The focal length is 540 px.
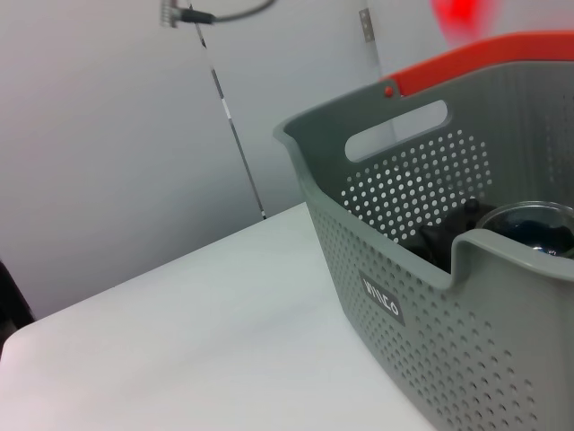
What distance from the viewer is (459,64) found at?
51.5 cm

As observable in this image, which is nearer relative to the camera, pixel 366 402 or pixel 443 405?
pixel 443 405

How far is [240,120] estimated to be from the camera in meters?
0.845

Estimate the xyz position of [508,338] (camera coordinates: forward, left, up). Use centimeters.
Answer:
(23.6, -9.3, -5.2)

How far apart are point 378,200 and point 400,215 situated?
0.106 feet

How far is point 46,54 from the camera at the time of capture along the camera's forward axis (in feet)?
2.464

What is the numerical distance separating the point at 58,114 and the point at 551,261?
75.0 cm

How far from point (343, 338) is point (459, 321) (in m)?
0.240

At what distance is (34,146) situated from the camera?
796 mm

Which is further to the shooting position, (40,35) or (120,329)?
(40,35)

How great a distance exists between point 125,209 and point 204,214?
0.124 m

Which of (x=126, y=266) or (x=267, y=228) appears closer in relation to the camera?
(x=267, y=228)

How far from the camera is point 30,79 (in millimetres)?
759

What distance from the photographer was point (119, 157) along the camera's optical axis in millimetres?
826

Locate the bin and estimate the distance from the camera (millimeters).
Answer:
(422, 287), 288 millimeters

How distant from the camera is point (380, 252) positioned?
303 millimetres

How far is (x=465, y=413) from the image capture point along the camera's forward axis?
1.018 feet

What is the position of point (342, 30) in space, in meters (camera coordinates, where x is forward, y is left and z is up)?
(0.812, -0.074, 0.279)
